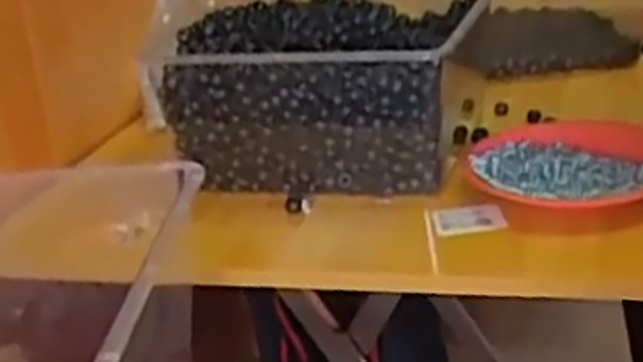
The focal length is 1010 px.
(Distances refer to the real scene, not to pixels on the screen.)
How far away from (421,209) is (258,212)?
147 millimetres

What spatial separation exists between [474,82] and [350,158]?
0.302 meters

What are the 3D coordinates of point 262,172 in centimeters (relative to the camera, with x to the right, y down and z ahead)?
(-5.4, -0.8, 93.0)

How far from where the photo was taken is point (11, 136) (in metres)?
1.059

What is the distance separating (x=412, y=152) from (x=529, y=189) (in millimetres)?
108

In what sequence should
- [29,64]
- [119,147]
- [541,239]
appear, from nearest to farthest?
[541,239]
[29,64]
[119,147]

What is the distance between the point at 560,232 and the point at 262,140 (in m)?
0.282

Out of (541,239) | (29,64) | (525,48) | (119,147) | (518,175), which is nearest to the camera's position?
(541,239)

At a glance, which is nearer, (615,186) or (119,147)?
(615,186)

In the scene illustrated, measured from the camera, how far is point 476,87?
1144mm

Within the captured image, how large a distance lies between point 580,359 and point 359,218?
0.626 m

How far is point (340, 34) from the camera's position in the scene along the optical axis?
1.077 m

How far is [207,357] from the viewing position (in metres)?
1.309

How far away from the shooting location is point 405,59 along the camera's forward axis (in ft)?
2.756

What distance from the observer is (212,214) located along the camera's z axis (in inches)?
34.97

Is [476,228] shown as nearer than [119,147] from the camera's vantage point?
Yes

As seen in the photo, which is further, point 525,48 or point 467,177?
point 525,48

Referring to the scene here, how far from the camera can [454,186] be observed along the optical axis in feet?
2.988

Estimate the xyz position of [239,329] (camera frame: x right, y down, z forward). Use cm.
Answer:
(-10.5, 19.1, 130.4)

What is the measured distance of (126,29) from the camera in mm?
1507

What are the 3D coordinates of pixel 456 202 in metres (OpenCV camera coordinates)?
(0.119, 0.019, 0.882)

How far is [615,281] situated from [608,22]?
1.916ft

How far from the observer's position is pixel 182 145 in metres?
0.972
